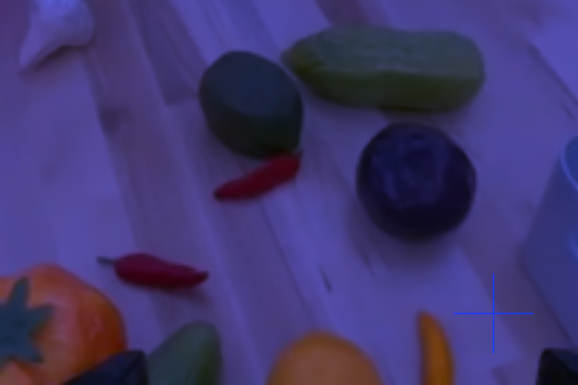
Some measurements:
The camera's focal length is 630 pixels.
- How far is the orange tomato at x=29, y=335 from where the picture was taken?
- The camera's distance to the orange tomato at x=29, y=335 comes out to 26cm.
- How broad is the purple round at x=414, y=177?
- The width across the purple round at x=414, y=177 works out to 6cm.
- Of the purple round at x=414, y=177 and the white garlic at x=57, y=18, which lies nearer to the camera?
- Looking at the purple round at x=414, y=177 and the white garlic at x=57, y=18, what sits nearer the lens is the purple round.
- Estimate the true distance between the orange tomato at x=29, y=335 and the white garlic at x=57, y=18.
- As the crow flies, the orange tomato at x=29, y=335 to the white garlic at x=57, y=18 is 25cm.
